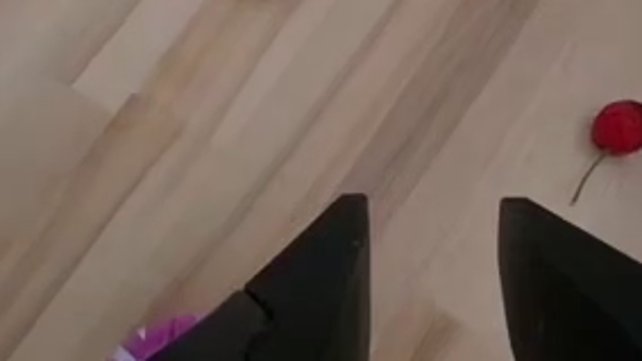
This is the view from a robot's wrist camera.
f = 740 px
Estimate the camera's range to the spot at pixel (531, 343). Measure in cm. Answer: 9.2
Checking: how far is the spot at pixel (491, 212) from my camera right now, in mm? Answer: 297
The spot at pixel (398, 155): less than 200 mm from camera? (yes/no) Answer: No.
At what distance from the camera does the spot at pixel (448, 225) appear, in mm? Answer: 296
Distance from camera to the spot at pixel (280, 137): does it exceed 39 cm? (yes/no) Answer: No.
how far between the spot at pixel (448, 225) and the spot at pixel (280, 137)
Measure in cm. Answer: 7.7
